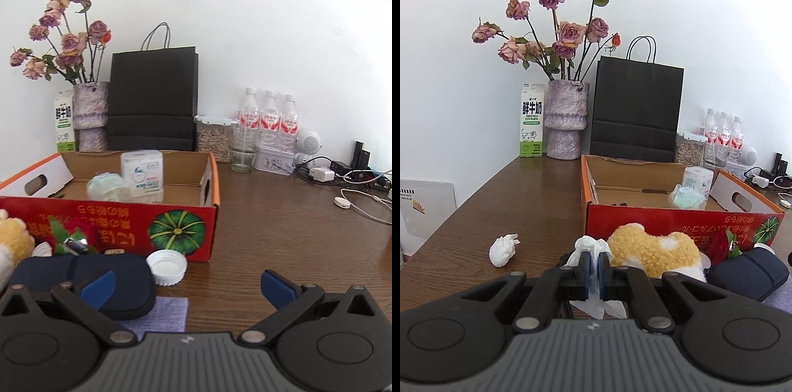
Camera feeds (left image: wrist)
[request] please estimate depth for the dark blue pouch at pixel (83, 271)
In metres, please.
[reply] ~0.165 metres
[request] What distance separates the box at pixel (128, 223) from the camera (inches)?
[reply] ~8.7 inches
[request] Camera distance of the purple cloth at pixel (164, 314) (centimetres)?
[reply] ~16.9 centimetres
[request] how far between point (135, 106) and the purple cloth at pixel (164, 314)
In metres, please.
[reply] ~0.558 metres
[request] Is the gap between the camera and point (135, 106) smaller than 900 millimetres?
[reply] yes
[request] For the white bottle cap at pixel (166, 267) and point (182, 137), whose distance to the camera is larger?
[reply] point (182, 137)
